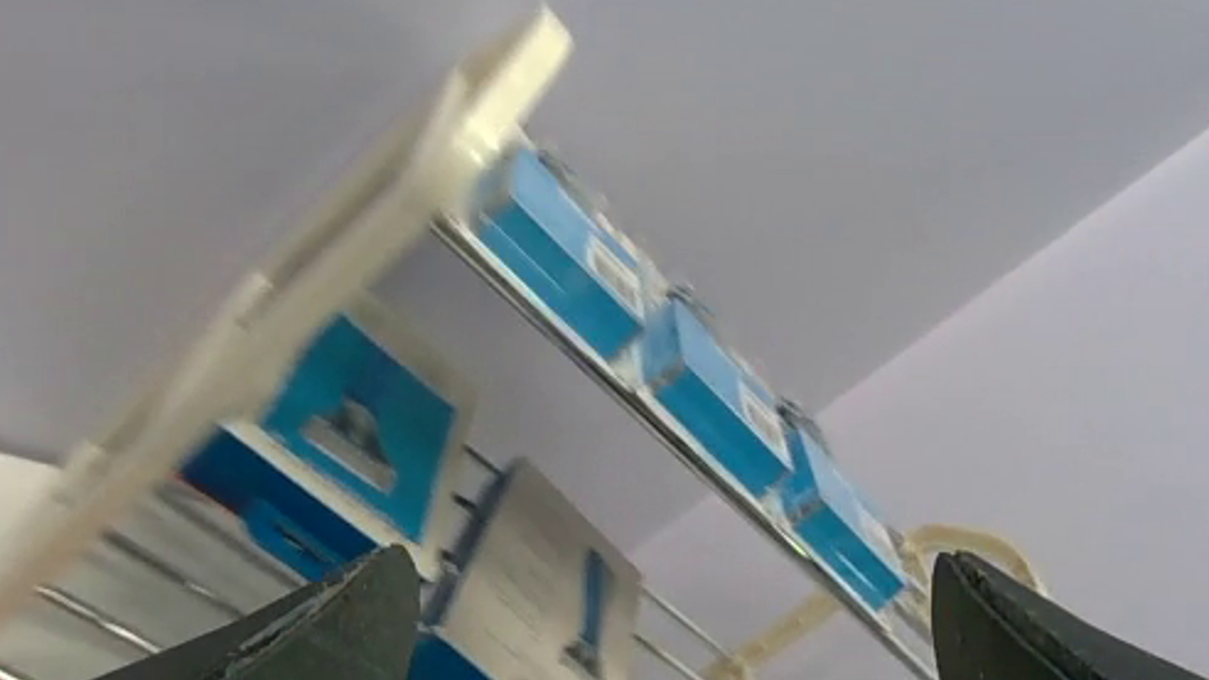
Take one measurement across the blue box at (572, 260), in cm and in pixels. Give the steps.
Physical size: about 8.4 cm
Endpoints: (486, 176), (641, 327)
Apparent size = sqrt((641 - 486)^2 + (327 - 176)^2) = 216 px
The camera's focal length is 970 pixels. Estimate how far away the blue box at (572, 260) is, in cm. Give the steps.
Distance = focal length * physical size / apparent size = 970 * 8.4 / 216 = 37.7 cm
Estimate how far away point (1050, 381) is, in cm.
83.1
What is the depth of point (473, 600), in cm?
45.4
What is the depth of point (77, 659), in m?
0.513
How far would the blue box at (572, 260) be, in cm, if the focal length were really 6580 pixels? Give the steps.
Distance = focal length * physical size / apparent size = 6580 * 8.4 / 216 = 255.9 cm
